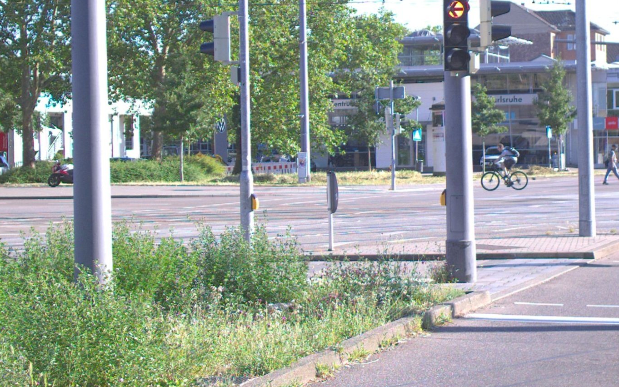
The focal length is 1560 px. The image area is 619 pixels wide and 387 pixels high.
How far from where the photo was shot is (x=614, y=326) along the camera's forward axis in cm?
1333

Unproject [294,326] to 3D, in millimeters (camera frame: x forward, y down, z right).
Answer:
(12332, 1045, -116)

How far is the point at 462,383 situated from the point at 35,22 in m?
64.3

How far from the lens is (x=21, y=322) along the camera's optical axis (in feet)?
29.2

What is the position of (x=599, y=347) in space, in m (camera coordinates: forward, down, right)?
(11.89, 1.17, 2.22)

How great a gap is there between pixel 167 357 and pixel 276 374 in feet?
2.79

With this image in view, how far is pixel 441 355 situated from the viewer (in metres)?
11.3

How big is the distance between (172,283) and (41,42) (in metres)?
67.0

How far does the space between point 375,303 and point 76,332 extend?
3.74 m

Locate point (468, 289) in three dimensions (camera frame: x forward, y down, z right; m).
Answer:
(16.60, 1.01, 1.70)

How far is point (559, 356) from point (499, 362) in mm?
639

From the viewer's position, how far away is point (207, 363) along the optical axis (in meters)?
9.43

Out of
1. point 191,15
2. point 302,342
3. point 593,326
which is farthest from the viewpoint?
point 191,15

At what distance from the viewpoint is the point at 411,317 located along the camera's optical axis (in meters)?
12.7

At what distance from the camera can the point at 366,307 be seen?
1134 centimetres

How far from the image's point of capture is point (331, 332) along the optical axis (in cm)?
1117

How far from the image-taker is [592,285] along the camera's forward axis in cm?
1722

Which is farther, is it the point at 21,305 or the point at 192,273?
the point at 192,273

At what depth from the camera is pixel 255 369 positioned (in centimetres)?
978

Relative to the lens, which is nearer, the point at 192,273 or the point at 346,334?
the point at 346,334

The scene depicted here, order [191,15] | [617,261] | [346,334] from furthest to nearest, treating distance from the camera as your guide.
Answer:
[191,15] > [617,261] > [346,334]

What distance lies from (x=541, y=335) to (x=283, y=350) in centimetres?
330

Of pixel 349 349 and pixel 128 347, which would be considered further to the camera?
pixel 349 349
